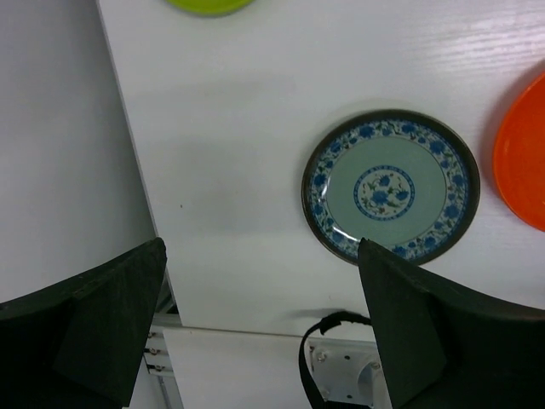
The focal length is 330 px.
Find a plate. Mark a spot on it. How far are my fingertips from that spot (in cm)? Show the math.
Where the fingertips would meet: pixel (260, 246), depth ≈ 14.9 cm
Plate: pixel (390, 179), depth ≈ 29.9 cm
Forward = object depth - fingertip depth = 29.9 - 14.9 = 15.0 cm
Right of the fingertips ≈ 11.0 cm
Down from the fingertips ≈ -4.1 cm
Straight-line distance = √(forward² + right² + down²) = √(15.0² + 11.0² + (-4.1)²) = 19.0 cm
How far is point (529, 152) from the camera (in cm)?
26.0
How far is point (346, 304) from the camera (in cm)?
36.0
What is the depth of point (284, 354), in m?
0.399
